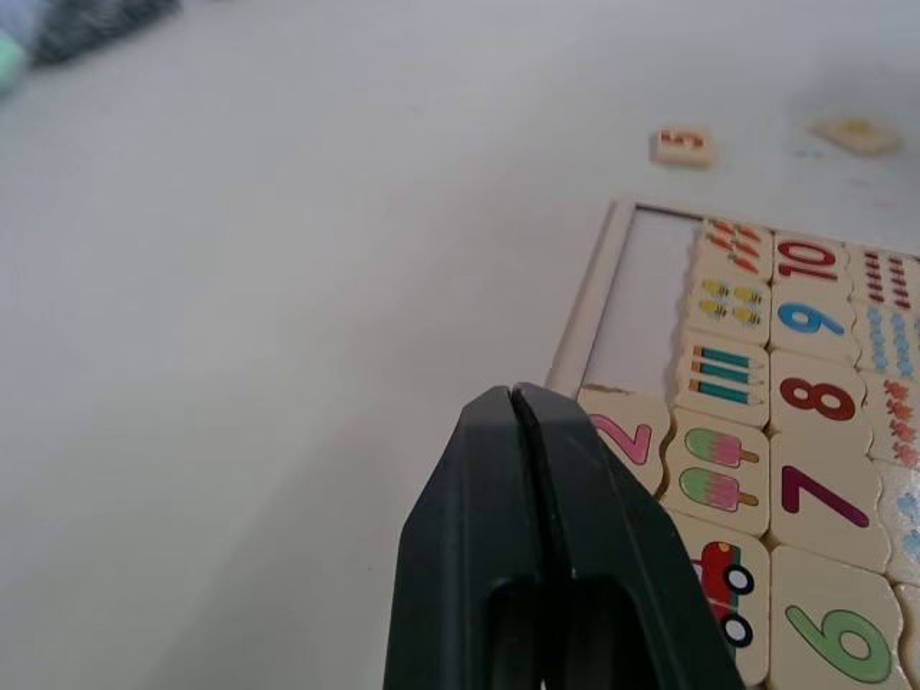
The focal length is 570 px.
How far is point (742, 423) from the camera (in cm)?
16.5
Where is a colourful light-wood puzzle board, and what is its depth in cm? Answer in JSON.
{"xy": [752, 384], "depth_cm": 17.5}
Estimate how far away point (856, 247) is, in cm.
22.5
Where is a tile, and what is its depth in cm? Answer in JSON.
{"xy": [716, 459], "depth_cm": 15.6}
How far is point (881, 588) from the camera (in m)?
0.13
